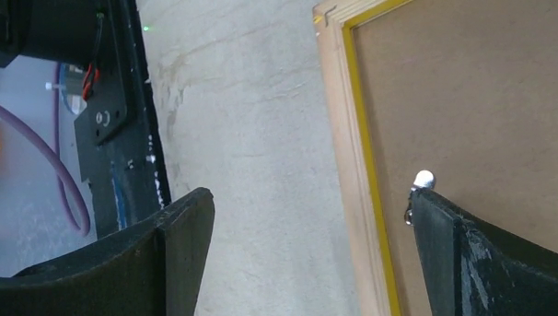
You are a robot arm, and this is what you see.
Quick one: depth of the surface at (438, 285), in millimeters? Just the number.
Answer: 114
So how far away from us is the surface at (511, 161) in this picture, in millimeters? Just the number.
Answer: 136
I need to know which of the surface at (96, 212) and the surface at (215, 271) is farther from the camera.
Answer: surface at (96, 212)
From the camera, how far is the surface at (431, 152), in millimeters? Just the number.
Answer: 157
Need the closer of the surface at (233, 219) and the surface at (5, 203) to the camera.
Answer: surface at (233, 219)
